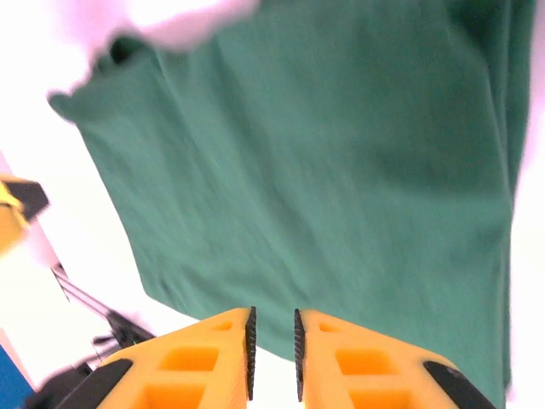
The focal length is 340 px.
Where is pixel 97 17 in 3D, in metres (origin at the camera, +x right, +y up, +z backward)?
(-0.117, 0.126, -0.223)

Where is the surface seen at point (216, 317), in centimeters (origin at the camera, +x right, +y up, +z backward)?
(-1.3, -2.8, -8.3)

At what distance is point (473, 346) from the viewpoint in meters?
0.144

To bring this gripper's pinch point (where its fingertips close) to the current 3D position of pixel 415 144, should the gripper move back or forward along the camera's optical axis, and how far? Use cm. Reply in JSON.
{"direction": "forward", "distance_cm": 3.2}

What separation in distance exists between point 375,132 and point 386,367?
0.307ft

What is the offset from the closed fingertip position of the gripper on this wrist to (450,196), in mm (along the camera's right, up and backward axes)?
(67, 37, -32)

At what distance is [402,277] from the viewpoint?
0.151 metres

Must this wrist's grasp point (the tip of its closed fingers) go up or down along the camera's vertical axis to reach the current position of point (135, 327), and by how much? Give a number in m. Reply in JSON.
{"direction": "down", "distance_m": 0.144}

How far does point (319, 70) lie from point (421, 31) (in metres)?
0.041

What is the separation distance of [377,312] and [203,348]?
11.9 cm

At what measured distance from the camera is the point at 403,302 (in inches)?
6.12

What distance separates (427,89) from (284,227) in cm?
9.9

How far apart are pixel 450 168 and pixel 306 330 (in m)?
0.085

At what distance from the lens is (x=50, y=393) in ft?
1.250

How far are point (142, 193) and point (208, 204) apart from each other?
0.220 ft

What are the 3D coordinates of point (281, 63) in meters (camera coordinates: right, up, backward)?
(0.005, 0.063, -0.148)

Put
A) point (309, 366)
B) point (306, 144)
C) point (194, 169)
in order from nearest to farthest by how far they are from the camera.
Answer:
point (309, 366)
point (306, 144)
point (194, 169)

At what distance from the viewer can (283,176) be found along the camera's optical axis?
17.4 cm

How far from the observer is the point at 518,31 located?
0.320 feet

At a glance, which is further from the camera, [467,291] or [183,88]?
[183,88]

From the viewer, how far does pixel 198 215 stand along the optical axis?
231 mm

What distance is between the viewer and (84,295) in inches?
23.38

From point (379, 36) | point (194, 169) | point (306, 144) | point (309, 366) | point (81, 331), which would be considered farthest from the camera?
point (81, 331)

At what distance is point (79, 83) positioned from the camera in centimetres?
25.7

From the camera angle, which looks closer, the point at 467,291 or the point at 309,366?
the point at 309,366

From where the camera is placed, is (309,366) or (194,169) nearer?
(309,366)

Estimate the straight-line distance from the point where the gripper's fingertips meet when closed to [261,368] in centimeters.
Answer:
24.1
